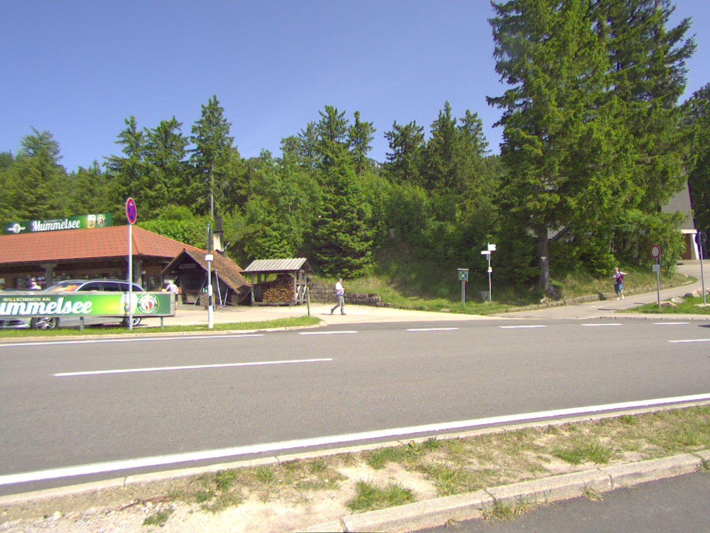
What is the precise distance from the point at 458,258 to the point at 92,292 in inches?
884

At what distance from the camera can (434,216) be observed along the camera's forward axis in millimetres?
33693

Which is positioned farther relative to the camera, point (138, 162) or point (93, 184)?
point (93, 184)

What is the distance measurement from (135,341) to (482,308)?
1704 cm

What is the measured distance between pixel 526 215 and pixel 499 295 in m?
4.46

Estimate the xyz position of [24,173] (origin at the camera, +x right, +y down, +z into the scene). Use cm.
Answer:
(-4345, -1170, 5646)

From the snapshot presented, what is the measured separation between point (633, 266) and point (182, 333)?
27.9 metres

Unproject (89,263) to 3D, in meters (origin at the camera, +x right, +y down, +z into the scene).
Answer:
(-18.44, -0.18, 29.96)

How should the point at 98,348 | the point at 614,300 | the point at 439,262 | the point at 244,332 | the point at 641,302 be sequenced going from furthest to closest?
the point at 439,262, the point at 614,300, the point at 641,302, the point at 244,332, the point at 98,348

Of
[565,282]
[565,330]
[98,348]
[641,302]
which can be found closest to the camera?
[98,348]

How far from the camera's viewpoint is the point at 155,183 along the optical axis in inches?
2373

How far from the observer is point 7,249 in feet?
102

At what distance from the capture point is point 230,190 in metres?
71.4

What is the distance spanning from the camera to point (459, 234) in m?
29.8

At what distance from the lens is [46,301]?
390 inches

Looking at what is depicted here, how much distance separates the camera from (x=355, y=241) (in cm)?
2925

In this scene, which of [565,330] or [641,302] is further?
[641,302]

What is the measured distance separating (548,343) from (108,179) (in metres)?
81.7

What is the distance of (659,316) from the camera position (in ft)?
52.4

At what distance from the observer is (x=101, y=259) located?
97.2 ft

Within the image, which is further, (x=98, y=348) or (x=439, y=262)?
(x=439, y=262)

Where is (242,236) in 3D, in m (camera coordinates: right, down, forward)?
(-9.05, -2.35, 34.91)

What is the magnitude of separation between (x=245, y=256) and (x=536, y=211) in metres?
21.6
